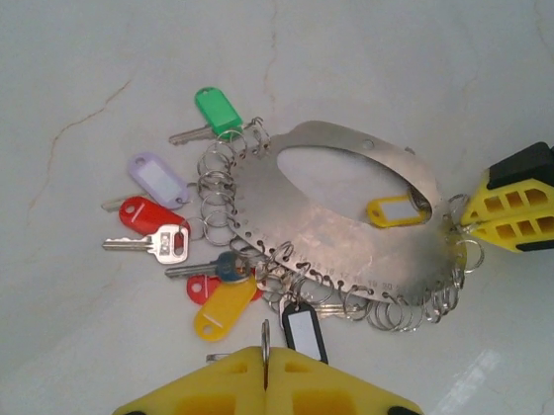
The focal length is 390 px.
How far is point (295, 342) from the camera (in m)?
0.234
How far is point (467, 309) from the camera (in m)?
0.258
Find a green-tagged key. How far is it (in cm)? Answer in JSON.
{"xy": [216, 108], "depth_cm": 28.2}
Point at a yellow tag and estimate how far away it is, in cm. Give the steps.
Position in the image: (229, 300)
Opposite edges: (201, 337), (244, 280)
Apparent span = √((244 − 201)² + (337 − 280)²) = 71 px
Actual span ≈ 4.2 cm
Depth = focal length × actual span / apparent span = 390 × 4.2 / 71 = 23.1 cm
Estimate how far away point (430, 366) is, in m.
0.242
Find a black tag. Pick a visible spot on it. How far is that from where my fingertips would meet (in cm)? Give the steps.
Where the fingertips would meet: at (268, 368), depth ≈ 9.4 cm
Black tag: at (299, 318), depth ≈ 23.9 cm
Ahead = object depth − fingertip depth = 23.9 − 9.4 = 14.5 cm
Right of the fingertips ≈ 2.2 cm
Down from the fingertips ≈ 2.3 cm
Straight-line distance = √(ahead² + right² + down²) = √(14.5² + 2.2² + 2.3²) = 14.8 cm
